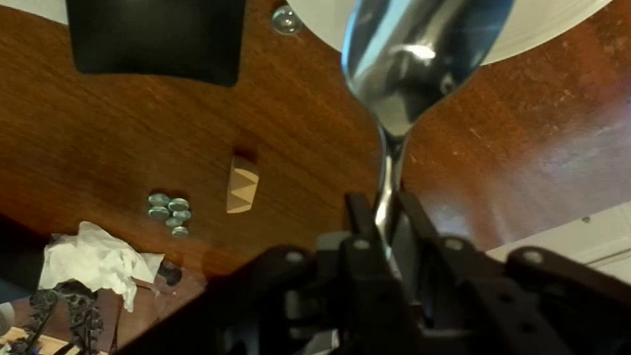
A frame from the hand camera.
the silver spoon at (434, 23) to the point at (204, 10) straight line:
7.4 inches.
the point at (65, 142) / the point at (413, 98) distance:
13.7 inches.
closest to lens, the point at (609, 270) or the point at (204, 10):
The point at (204, 10).
estimated depth of the point at (413, 98):
5.6 inches.
the silver spoon at (434, 23) camera depth:
5.1 inches.
distance between the point at (238, 200) and the point at (432, 67):
13.3 inches.
